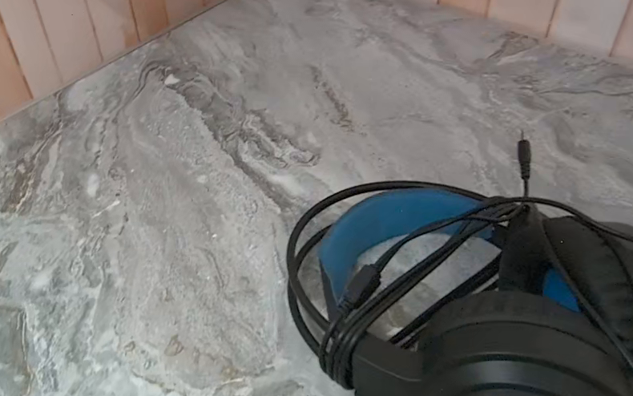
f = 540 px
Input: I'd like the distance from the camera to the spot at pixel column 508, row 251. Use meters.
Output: About 0.386 m.
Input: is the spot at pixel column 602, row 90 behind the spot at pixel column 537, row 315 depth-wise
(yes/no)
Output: Yes.
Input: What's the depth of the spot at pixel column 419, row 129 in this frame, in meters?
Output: About 0.550 m.
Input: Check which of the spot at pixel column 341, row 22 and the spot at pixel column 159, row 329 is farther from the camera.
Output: The spot at pixel column 341, row 22.
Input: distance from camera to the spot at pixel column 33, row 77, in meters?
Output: About 0.679 m.
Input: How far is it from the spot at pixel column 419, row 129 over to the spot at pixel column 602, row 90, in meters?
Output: About 0.167 m.
